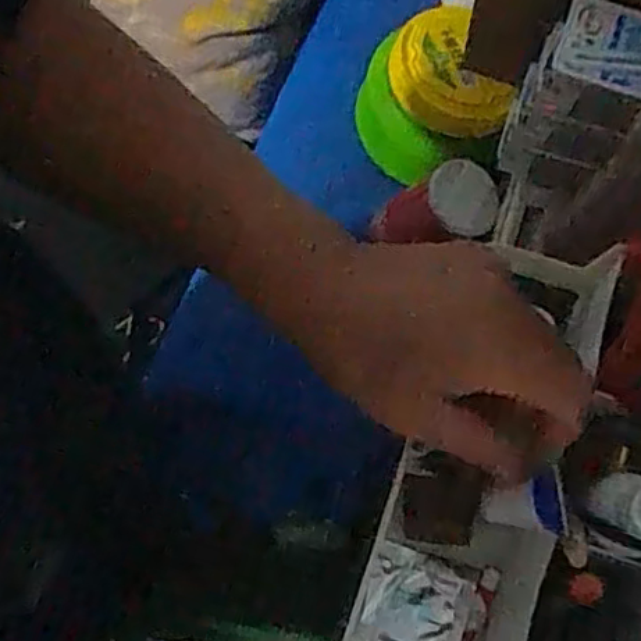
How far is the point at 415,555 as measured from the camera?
446 mm

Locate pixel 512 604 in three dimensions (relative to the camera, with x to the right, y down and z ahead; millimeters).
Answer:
(103, 152, 428)

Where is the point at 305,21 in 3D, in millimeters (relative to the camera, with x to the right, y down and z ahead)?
(-19, -367, 985)

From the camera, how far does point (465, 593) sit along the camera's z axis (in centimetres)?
43.7

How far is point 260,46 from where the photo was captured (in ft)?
3.304

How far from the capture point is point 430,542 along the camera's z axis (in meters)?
0.444

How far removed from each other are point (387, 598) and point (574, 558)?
0.137 m

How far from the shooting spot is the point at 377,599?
44.4 cm

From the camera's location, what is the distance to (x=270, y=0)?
0.984 meters

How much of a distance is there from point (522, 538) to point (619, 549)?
7.5 cm

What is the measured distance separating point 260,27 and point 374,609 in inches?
30.39

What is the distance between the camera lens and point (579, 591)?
1.109 ft

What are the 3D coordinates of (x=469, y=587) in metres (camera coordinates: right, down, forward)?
(0.081, 0.146, 0.437)

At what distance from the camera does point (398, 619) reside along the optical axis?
1.443 ft

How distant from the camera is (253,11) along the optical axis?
987mm
